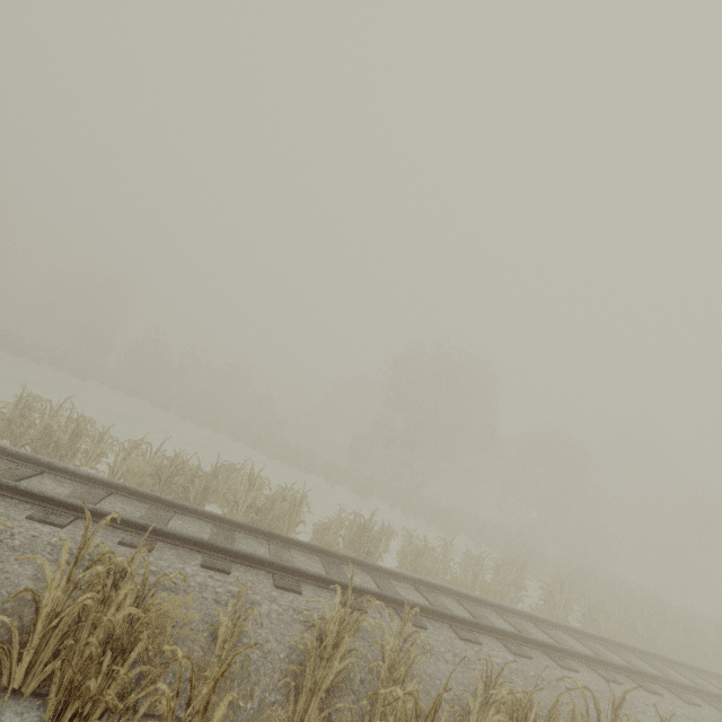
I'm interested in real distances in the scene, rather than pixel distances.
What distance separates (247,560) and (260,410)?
1268 inches

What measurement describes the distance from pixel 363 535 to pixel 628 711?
6.46m

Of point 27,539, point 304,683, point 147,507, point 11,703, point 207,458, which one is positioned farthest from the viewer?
point 207,458

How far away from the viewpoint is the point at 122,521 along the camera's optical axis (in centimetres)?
572

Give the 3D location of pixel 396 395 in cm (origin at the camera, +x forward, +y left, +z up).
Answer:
(2927, -288, -279)

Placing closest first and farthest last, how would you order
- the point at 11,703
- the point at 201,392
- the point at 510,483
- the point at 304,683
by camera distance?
the point at 11,703
the point at 304,683
the point at 510,483
the point at 201,392

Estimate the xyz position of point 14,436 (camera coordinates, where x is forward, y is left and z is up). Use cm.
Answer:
(900, 865, -187)

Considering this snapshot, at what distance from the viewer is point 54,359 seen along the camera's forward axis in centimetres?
3061

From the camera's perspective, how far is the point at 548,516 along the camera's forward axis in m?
30.8

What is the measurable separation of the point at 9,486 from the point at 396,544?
15618mm

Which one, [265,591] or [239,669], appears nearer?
[239,669]

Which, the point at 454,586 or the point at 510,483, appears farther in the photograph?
the point at 510,483

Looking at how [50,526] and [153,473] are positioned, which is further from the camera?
[153,473]

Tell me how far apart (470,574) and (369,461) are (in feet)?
61.5

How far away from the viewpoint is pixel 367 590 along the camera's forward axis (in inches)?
264

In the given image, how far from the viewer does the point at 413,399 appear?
30.1 metres

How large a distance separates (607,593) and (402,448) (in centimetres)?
1412

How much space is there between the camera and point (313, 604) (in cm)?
584

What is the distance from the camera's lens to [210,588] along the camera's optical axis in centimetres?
523
